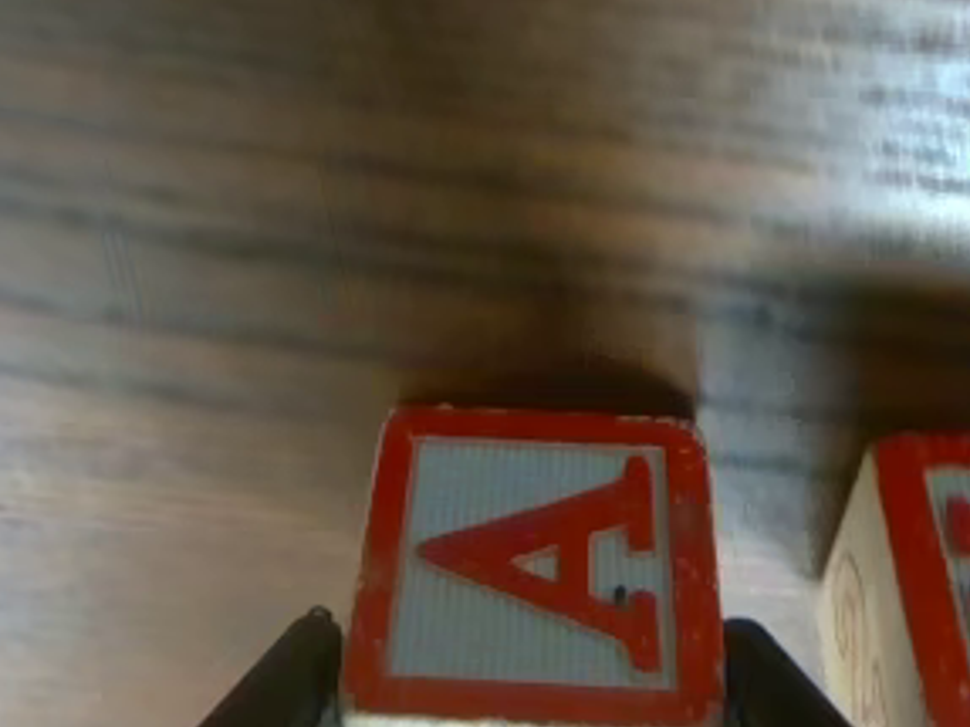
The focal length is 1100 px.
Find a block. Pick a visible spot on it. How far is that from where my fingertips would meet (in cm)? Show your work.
Where the fingertips would meet: pixel (522, 673), depth ≈ 9.5 cm
Block: pixel (528, 684), depth ≈ 8.2 cm
Forward = object depth − fingertip depth = 8.2 − 9.5 = -1.3 cm
Right of the fingertips ≈ 0.1 cm
Down from the fingertips ≈ -0.4 cm
Distance = √(forward² + right² + down²) = √((-1.3)² + 0.1² + (-0.4)²) = 1.4 cm
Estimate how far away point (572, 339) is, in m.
0.10
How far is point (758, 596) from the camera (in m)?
0.13
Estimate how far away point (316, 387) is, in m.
0.10
